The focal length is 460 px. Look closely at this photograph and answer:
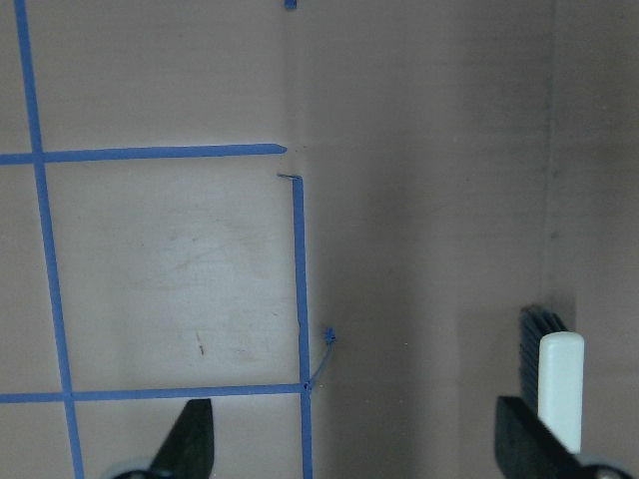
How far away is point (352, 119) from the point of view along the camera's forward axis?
431 millimetres

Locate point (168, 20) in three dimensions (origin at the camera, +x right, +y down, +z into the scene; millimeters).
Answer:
(-138, -199, 416)

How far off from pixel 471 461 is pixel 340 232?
0.28 meters

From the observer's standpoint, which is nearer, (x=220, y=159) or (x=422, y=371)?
(x=220, y=159)

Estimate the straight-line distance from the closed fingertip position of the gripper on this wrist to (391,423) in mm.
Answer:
350

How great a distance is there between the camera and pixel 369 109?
43.0 cm

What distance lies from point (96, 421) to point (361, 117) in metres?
0.41

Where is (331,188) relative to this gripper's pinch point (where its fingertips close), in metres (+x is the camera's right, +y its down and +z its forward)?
(-0.003, -0.108, 0.281)

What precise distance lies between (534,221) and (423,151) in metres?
0.13

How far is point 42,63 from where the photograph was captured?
1.379 feet

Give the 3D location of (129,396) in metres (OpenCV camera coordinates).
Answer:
(-0.196, 0.158, 0.471)

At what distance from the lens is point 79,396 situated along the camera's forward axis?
0.47m

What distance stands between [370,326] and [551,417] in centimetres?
18.1

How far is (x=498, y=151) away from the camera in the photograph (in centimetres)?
43.7

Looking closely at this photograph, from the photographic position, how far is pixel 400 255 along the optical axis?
452 mm

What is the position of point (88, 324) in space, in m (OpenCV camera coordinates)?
(-0.232, 0.083, 0.460)

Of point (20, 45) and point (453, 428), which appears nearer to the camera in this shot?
point (20, 45)

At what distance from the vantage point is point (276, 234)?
44.8 centimetres

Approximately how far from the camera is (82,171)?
0.44 meters

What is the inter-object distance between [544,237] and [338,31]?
27.6 cm

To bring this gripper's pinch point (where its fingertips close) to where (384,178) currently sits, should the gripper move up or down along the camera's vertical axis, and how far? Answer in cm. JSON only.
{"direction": "up", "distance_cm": 11.8}

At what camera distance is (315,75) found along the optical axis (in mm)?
425

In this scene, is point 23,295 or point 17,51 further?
point 23,295

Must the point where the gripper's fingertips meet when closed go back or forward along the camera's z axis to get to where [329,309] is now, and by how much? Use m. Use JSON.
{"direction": "forward", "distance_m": 0.300}

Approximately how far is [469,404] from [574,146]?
0.28 meters
